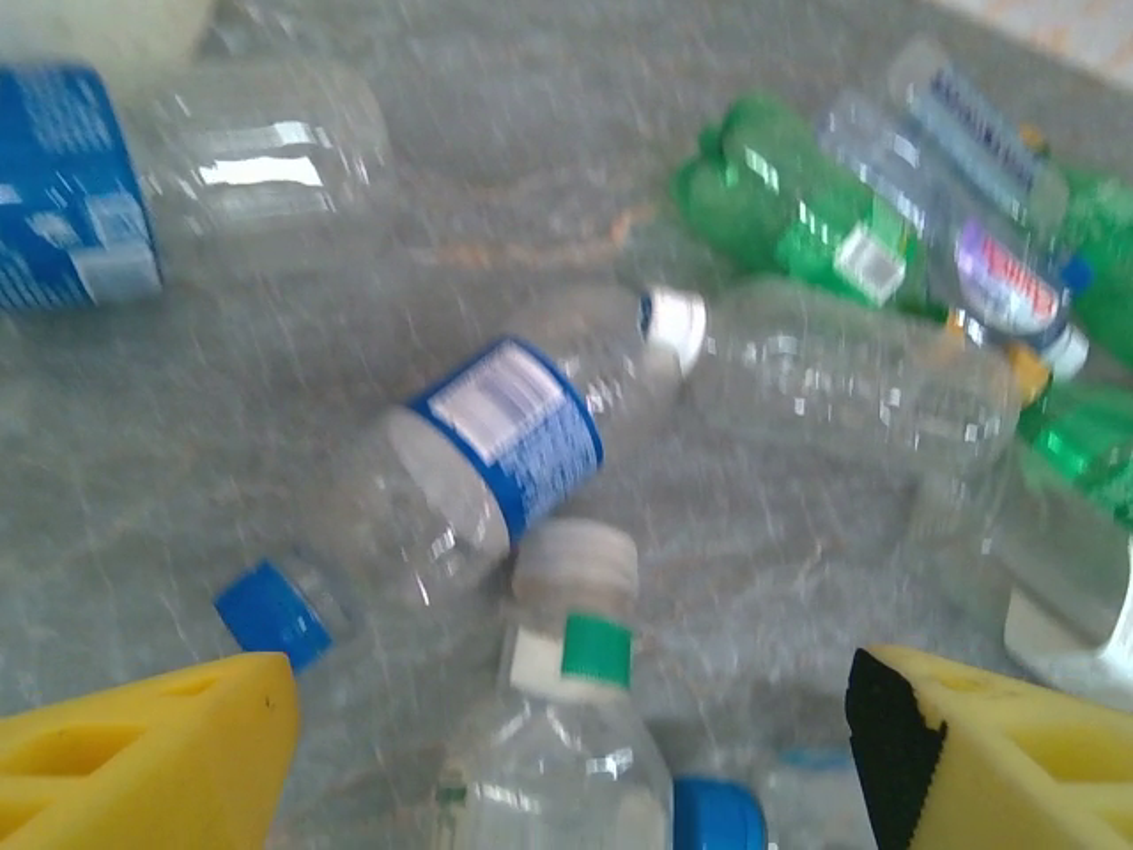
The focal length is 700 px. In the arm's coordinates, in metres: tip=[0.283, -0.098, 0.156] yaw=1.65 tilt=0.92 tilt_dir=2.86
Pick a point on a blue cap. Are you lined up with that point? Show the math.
Blue cap: pixel (269, 618)
Going straight down, the gripper lands at: (380, 700)
Offset right in the picture ≈ -0.037 m
Offset up in the picture ≈ 0.018 m
Picture right, in the arm's axes = (cos(yaw), sin(yaw)) = (cos(1.65), sin(1.65)) = (-0.079, 0.997)
Picture up, in the arm's axes = (-sin(yaw), cos(yaw)) = (-0.997, -0.079)
Move = offset right × picture right + offset up × picture up = -0.037 × (-0.079, 0.997) + 0.018 × (-0.997, -0.079) = (-0.015, -0.038) m
New position = tip + move = (0.283, -0.098) + (-0.015, -0.038) = (0.268, -0.136) m
Length of the move = √((-0.015)² + (-0.038)²) = 0.041 m
Lined up (within 0.02 m)? 0.041 ≥ 0.02, so no
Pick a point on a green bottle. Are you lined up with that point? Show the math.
Green bottle: pixel (762, 193)
Going straight down, the gripper lands at: (380, 700)
Offset right in the picture ≈ 0.129 m
Offset up in the picture ≈ 0.193 m
Picture right, in the arm's axes = (cos(yaw), sin(yaw)) = (cos(1.65), sin(1.65)) = (-0.079, 0.997)
Picture up, in the arm's axes = (-sin(yaw), cos(yaw)) = (-0.997, -0.079)
Move = offset right × picture right + offset up × picture up = 0.129 × (-0.079, 0.997) + 0.193 × (-0.997, -0.079) = (-0.203, 0.113) m
New position = tip + move = (0.283, -0.098) + (-0.203, 0.113) = (0.080, 0.015) m
Length of the move = √((-0.203)² + 0.113²) = 0.232 m
Lined up (within 0.02 m)? 0.232 ≥ 0.02, so no
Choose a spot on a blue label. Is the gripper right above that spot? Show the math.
Blue label: pixel (77, 239)
Going straight down, the gripper lands at: (380, 700)
Offset right in the picture ≈ -0.097 m
Offset up in the picture ≈ 0.110 m
Picture right, in the arm's axes = (cos(yaw), sin(yaw)) = (cos(1.65), sin(1.65)) = (-0.079, 0.997)
Picture up, in the arm's axes = (-sin(yaw), cos(yaw)) = (-0.997, -0.079)
Move = offset right × picture right + offset up × picture up = -0.097 × (-0.079, 0.997) + 0.110 × (-0.997, -0.079) = (-0.102, -0.105) m
New position = tip + move = (0.283, -0.098) + (-0.102, -0.105) = (0.181, -0.203) m
Length of the move = √((-0.102)² + (-0.105)²) = 0.146 m
Lined up (within 0.02 m)? 0.146 ≥ 0.02, so no
